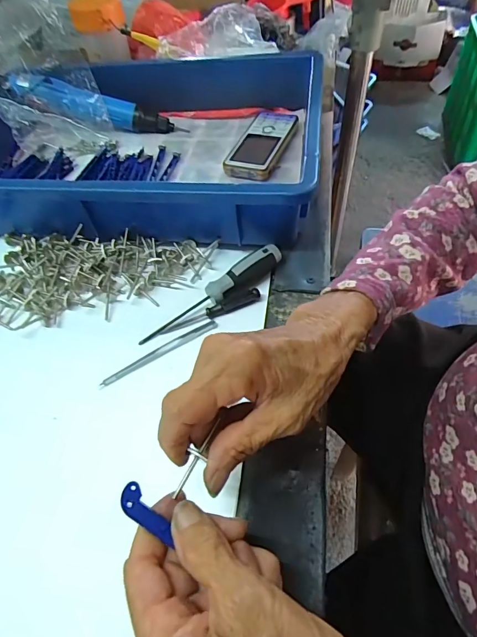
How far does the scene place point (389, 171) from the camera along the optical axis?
67.03 inches

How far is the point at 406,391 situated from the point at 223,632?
353mm

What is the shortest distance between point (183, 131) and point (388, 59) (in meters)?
2.257

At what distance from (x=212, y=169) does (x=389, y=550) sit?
0.456 meters

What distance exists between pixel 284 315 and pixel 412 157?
5.755 feet

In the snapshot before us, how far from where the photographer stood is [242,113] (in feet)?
1.795

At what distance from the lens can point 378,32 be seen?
2.155 ft

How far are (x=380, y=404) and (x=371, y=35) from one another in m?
0.618

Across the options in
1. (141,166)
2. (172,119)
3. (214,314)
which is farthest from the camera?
(172,119)

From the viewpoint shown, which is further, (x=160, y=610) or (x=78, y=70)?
(x=78, y=70)

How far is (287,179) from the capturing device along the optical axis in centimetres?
46.3

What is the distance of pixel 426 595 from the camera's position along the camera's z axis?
345mm

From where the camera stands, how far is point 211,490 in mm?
199

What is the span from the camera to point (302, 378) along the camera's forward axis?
0.664 ft

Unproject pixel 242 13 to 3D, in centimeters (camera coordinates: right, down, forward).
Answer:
(0.6, -45.7, 58.9)

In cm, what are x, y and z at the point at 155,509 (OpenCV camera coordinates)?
(-4.1, 9.5, 19.6)

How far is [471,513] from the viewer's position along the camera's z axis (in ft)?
0.786

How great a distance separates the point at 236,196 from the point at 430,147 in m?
1.848

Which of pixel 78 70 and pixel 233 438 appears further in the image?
pixel 78 70

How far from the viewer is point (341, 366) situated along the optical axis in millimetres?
218

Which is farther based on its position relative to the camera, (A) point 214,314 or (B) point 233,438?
(A) point 214,314

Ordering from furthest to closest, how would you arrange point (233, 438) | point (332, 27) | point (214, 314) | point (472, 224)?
1. point (332, 27)
2. point (214, 314)
3. point (472, 224)
4. point (233, 438)

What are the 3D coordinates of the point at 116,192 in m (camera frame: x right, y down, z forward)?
(-0.108, -0.112, 0.348)
